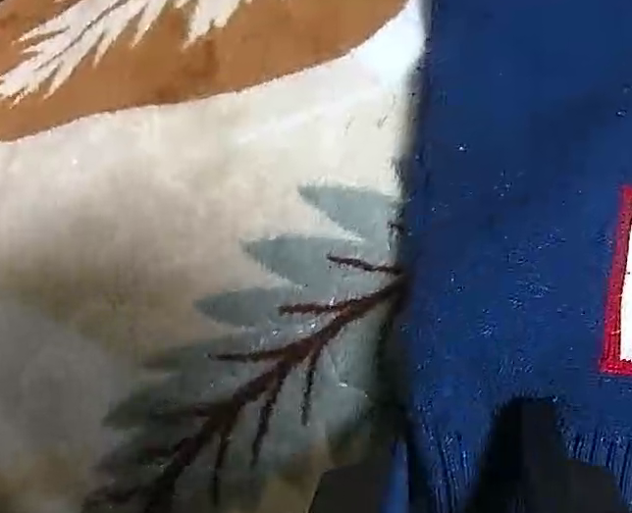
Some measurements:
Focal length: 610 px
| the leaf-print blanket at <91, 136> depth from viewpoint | 14.0 centimeters |
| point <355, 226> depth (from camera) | 13.4 centimeters |
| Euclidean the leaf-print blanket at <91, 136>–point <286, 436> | 8.4 centimeters |
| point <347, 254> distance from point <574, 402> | 5.7 centimeters |
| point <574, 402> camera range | 11.0 centimeters |
